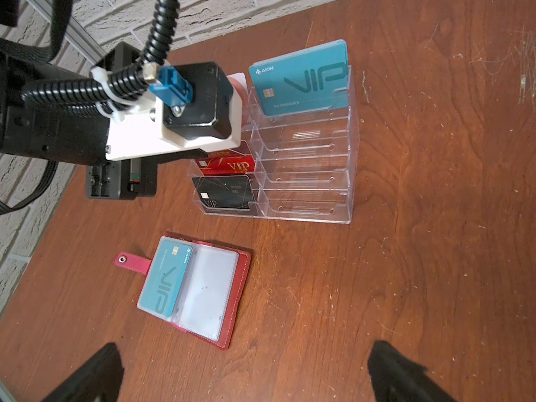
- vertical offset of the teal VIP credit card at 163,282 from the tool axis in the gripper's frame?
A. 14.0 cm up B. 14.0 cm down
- B.
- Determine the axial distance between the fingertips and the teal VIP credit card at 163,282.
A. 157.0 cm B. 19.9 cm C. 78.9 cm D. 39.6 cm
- B.
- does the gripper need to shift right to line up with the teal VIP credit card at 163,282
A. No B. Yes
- A.
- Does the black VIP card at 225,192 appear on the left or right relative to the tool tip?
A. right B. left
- B.
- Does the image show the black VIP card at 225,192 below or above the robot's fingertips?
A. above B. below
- A.
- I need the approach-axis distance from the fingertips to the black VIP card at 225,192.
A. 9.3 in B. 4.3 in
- A.
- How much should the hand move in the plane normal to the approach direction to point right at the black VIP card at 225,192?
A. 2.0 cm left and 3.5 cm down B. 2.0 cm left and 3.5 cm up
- A.
